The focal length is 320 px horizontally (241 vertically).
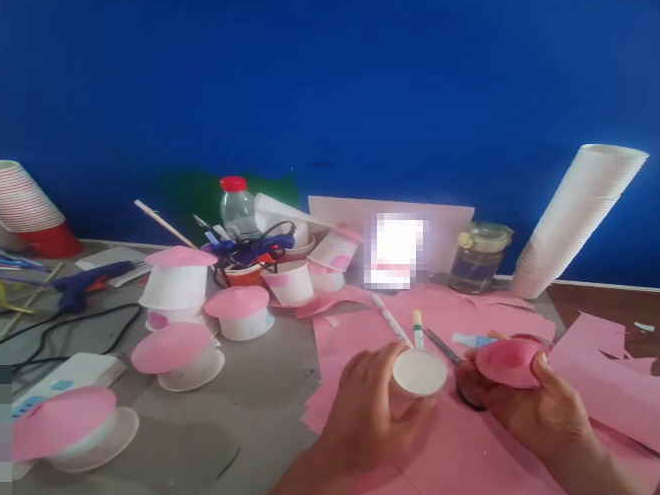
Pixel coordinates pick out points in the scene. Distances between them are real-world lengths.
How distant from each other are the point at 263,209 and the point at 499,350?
38.0 centimetres

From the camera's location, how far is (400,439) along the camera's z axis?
0.261 meters

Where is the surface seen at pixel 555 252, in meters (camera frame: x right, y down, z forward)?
(0.314, 0.009, 0.395)

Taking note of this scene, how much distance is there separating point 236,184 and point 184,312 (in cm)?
23.2

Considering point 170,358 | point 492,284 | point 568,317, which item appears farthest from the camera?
point 492,284

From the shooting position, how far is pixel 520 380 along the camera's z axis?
0.960 feet

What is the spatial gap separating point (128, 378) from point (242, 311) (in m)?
0.158

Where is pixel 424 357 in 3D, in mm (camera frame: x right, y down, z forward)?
(93, 143, 303)

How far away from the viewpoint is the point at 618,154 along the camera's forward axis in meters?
0.293

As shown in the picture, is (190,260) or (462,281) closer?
(190,260)

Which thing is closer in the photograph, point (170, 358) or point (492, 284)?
point (170, 358)

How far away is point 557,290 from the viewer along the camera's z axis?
1.650 ft

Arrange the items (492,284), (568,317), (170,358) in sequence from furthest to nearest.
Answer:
(492,284), (568,317), (170,358)

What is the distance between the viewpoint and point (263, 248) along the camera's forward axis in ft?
1.473

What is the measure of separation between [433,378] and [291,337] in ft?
0.742

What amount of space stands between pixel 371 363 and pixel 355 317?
175 mm

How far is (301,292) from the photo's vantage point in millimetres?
492

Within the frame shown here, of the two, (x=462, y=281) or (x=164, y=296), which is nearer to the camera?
(x=164, y=296)

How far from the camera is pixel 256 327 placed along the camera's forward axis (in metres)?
0.467

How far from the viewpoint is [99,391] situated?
1.177 feet

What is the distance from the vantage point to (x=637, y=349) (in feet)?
1.243

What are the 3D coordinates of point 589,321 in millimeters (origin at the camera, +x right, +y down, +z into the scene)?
(400, 153, 429)

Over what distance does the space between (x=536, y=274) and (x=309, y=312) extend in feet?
1.146
